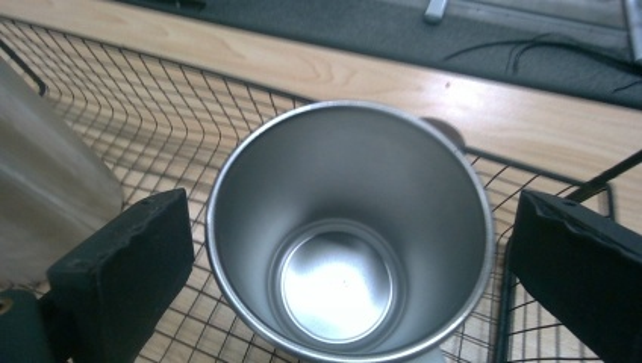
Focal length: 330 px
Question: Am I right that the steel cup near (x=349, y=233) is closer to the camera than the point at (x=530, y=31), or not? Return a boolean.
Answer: true

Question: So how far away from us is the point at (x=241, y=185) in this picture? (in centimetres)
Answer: 11.3 centimeters

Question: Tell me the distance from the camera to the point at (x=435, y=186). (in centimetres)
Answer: 11.8 centimeters

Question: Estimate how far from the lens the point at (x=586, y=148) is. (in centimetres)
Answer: 23.9 centimeters

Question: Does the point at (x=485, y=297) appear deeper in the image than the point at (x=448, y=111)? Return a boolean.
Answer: false

